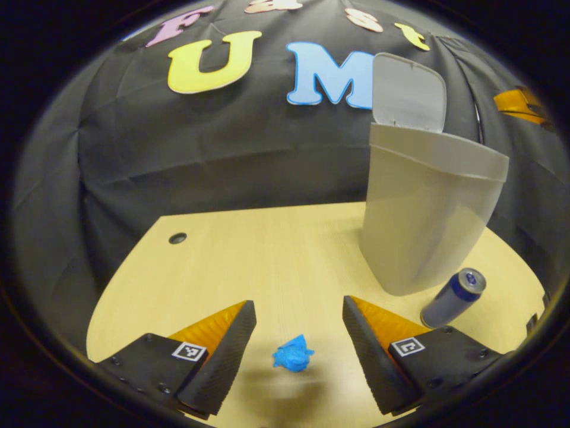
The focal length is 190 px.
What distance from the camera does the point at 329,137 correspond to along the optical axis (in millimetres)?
593

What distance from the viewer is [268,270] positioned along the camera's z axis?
0.350 m

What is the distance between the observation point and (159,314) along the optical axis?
23.7 centimetres

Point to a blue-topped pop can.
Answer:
(453,298)

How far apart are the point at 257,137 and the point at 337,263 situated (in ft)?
1.598

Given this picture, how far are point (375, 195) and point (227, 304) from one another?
1.080 ft

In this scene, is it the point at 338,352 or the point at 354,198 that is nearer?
the point at 338,352

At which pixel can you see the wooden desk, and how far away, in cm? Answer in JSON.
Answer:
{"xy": [266, 255], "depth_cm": 39.3}

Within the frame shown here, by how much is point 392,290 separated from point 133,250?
2.019ft

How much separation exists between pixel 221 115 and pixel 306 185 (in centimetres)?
40.6

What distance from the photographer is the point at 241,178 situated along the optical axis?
623 mm

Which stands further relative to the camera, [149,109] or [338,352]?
[149,109]

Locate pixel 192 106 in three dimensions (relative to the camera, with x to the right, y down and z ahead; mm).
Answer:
(-313, -409, 488)

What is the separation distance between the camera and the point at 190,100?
18.72 inches

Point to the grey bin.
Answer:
[426,220]

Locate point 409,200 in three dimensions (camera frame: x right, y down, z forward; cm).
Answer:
(15.8, -2.1, 20.4)

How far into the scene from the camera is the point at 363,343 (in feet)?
0.253

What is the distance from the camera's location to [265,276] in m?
0.336

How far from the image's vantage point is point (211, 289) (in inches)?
12.03

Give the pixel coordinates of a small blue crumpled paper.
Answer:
[293, 355]

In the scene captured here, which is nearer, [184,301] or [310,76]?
[184,301]
